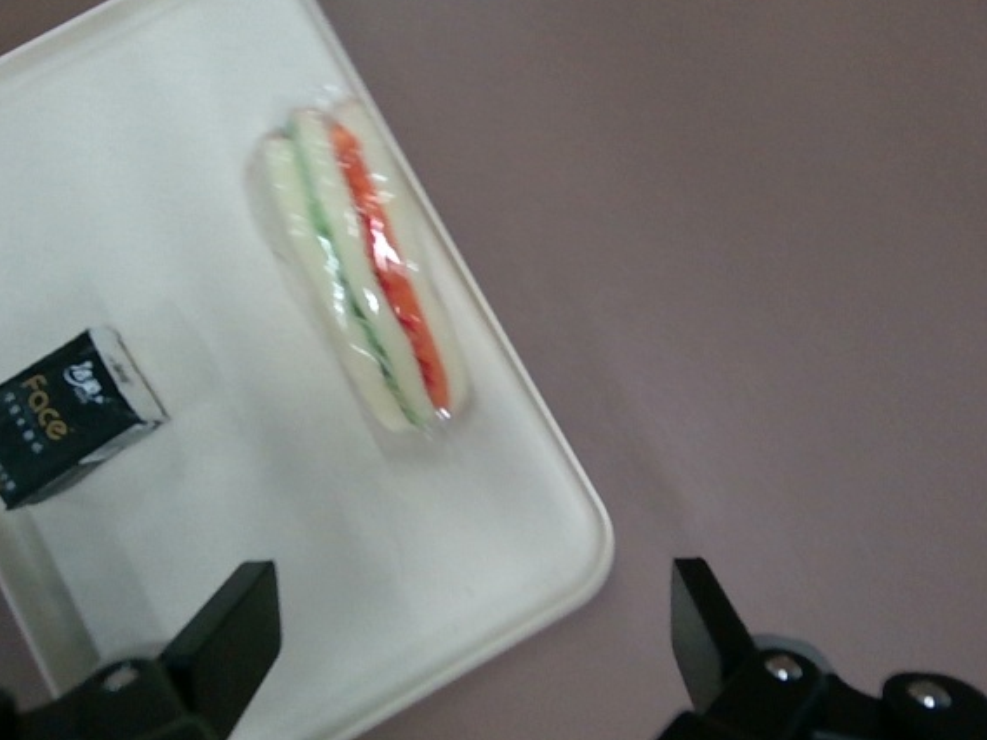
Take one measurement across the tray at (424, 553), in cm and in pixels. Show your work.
True size ~ 38.7 cm
Opposite edges: (16, 51), (391, 711)
Apparent size = sqrt((391 - 16)**2 + (711 - 51)**2) = 759 px
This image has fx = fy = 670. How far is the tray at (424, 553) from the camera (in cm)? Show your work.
Depth = focal length * true size / apparent size = 670 * 38.7 / 759 = 34.2 cm
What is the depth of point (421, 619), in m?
0.321
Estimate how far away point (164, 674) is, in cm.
9.8
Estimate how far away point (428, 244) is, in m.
0.339
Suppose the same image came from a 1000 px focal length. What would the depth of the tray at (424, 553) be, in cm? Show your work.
Depth = focal length * true size / apparent size = 1000 * 38.7 / 759 = 51.0 cm
